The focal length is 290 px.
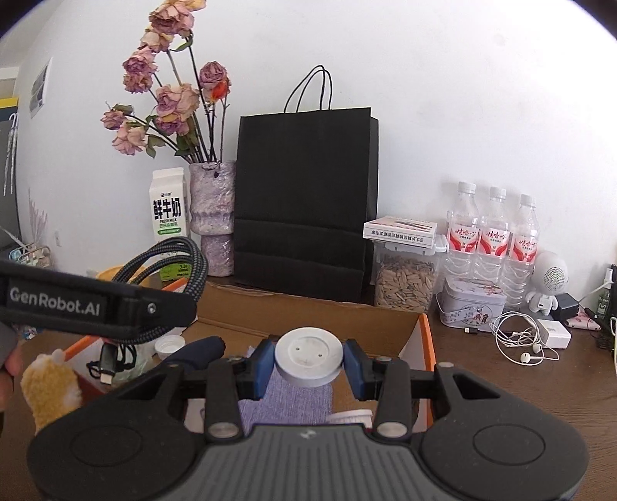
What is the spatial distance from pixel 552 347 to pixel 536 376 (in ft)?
0.319

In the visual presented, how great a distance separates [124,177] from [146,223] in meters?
0.194

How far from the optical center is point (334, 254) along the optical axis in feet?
1.569

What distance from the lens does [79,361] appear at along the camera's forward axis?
21.2 centimetres

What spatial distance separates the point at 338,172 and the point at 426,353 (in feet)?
1.005

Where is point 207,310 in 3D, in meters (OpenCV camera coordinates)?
(-0.150, 0.048, 0.403)

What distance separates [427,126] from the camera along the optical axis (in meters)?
0.445

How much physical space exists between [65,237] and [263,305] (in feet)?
4.633

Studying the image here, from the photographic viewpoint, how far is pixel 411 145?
470 millimetres

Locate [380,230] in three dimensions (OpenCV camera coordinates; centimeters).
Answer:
(9.6, -6.5, 37.7)

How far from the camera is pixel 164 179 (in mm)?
506

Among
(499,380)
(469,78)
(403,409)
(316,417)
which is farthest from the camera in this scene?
(469,78)

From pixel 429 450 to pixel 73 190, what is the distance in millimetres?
1461

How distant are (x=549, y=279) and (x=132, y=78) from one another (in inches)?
35.77

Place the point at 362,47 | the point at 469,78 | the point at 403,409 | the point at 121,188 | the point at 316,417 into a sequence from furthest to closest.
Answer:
the point at 121,188 > the point at 362,47 > the point at 469,78 > the point at 316,417 > the point at 403,409

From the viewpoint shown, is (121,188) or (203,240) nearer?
(203,240)

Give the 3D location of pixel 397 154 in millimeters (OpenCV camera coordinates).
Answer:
(165, -233, 486)

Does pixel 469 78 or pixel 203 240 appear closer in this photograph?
pixel 469 78

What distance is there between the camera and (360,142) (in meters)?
0.397

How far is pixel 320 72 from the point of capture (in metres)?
0.467

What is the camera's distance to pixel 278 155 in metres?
0.464

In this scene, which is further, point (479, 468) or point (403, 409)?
point (403, 409)

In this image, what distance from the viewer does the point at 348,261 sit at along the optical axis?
472 mm
